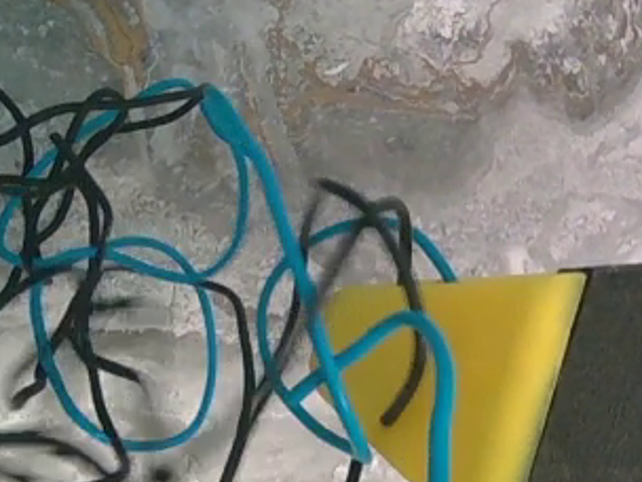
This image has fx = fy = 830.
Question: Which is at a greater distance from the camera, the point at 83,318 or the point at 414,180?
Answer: The point at 414,180

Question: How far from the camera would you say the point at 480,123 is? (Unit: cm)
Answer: ~27.2 centimeters

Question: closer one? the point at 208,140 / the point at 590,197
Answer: The point at 208,140

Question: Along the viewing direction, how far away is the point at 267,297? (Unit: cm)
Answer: ~21.0 centimeters

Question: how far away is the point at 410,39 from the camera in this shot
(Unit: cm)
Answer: ~25.7 centimeters

